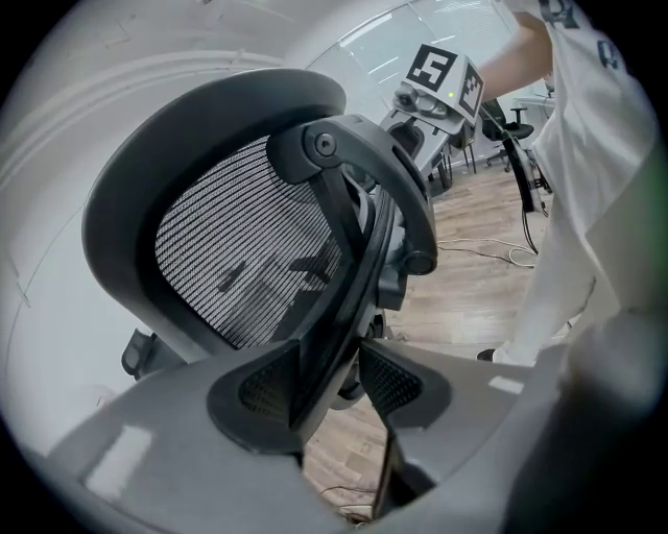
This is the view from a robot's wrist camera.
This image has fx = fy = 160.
Between the spot at pixel (445, 307) and the spot at pixel (442, 253), how far is it, in millimetres? Answer in JSON.
=> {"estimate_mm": 476}
Say how much deeper the spot at pixel (442, 253) sits than the spot at pixel (445, 307). I need it in millimetres. Answer in JSON.
=> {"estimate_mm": 262}
At what distance from the camera does the spot at pixel (444, 338) appear, in millimetres? Answer in JSON.
=> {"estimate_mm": 756}
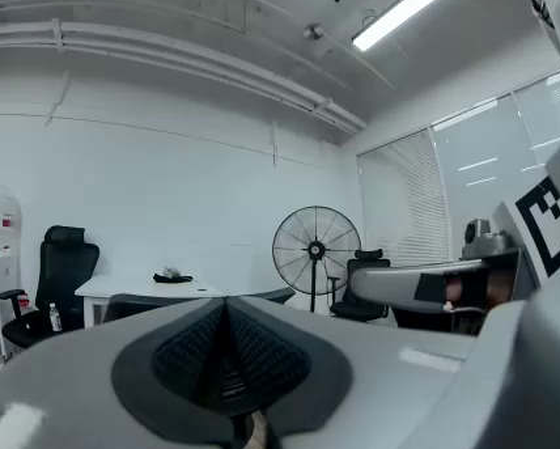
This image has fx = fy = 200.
Between the spot at pixel (250, 58) and the spot at pixel (356, 221), how far is it, in millimetres? Answer in JSON.
=> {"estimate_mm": 2948}
Say how much deeper the spot at pixel (356, 221) sits than the spot at pixel (217, 75). I need it in millimetres. Answer in JSON.
=> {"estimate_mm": 1464}
At what distance from the camera does the spot at pixel (148, 132) appear, in millimetres? Answer in JSON.
=> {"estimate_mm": 1486}
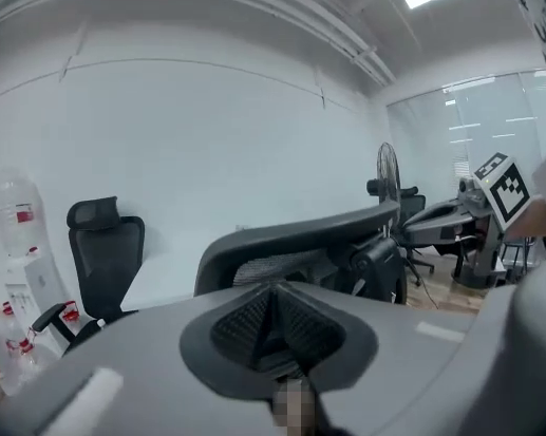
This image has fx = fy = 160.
Between the spot at pixel (154, 247) and the spot at pixel (153, 205), how far is it, in millimetres? Answer in JSON.
=> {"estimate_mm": 270}
Say how much deeper the spot at pixel (382, 122) sits than the spot at pixel (154, 247). I need it in millimetres. Answer in JSON.
=> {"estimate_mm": 1235}
At what distance from the camera does the spot at pixel (153, 205) appear, in millimetres? Answer in JSON.
=> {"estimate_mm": 863}
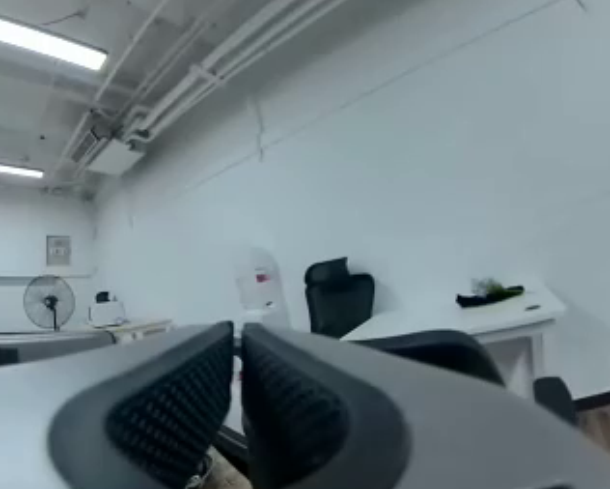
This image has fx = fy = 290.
Between the spot at pixel (203, 300) and the spot at pixel (327, 28), how far is it, in millimetres? Answer in JSON.
=> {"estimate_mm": 2780}
Say how much deeper the spot at pixel (82, 217) sits than the spot at pixel (327, 28). I need it in millimetres. Answer in JSON.
=> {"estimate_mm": 2458}
At what distance from the camera does the spot at pixel (462, 107) appear, in millimetres? Answer in JSON.
=> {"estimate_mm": 1550}
